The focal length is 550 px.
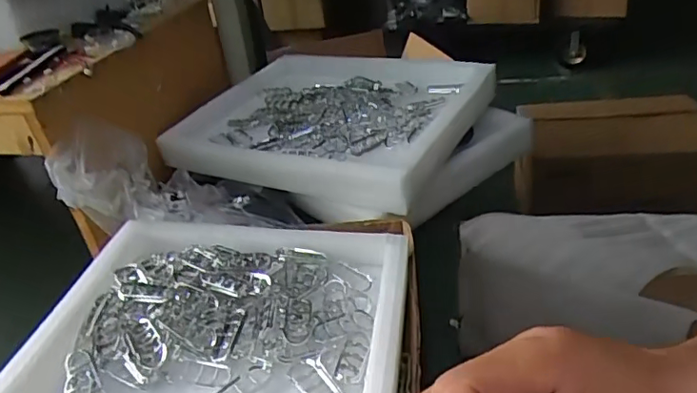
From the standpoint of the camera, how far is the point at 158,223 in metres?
0.546

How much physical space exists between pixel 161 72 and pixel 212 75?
0.140 m

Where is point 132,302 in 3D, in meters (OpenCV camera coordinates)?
(-0.178, 0.088, 0.452)

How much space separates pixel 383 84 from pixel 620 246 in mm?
607

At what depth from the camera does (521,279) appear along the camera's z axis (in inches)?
39.03

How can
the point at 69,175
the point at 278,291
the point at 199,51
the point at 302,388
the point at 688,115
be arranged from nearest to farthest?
the point at 302,388 → the point at 278,291 → the point at 69,175 → the point at 199,51 → the point at 688,115

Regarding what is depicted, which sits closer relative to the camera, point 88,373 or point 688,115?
point 88,373

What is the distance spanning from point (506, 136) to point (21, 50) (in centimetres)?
56.9

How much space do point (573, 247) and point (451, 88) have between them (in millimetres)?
497

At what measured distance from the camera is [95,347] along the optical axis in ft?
1.392

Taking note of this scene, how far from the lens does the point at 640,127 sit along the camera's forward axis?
5.091 ft

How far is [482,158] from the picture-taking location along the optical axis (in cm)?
65.3

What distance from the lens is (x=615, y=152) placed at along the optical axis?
1490 mm

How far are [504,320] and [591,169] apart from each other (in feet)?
2.245

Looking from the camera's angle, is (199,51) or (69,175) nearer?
(69,175)

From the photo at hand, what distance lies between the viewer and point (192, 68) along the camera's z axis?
0.739 metres

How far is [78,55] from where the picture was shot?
60.8 centimetres

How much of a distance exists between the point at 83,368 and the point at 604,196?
146.7cm

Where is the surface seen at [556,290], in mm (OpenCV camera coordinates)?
(375, 169, 985)

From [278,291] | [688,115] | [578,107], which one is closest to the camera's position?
[278,291]

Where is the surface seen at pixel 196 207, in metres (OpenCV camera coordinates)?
(-0.163, 0.012, 0.588)

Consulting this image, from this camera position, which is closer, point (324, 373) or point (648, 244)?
point (324, 373)

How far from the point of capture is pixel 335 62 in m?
0.803
